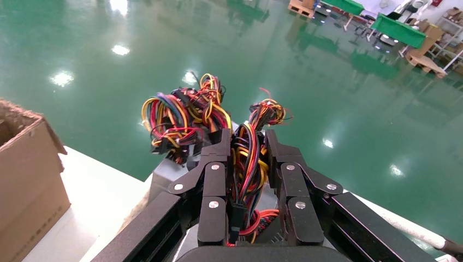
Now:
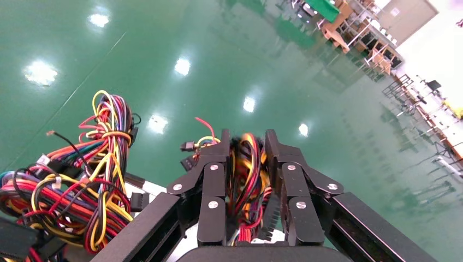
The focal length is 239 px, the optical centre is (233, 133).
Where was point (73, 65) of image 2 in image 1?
hidden
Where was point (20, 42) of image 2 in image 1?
[149, 95]
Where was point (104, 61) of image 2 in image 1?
hidden
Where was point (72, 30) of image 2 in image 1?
[180, 85]
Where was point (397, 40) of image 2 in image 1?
out of view
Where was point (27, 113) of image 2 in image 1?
[151, 141]
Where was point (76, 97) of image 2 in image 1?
hidden
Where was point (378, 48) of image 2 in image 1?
out of view
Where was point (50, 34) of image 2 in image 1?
[166, 89]
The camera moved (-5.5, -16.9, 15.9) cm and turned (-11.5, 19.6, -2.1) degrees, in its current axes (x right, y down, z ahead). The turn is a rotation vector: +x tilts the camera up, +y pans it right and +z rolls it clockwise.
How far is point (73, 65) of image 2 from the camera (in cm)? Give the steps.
In image 1: hidden, so can't triangulate
Estimated depth ≈ 135.5 cm
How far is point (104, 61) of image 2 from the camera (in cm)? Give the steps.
In image 1: hidden, so can't triangulate
Estimated depth ≈ 148.5 cm
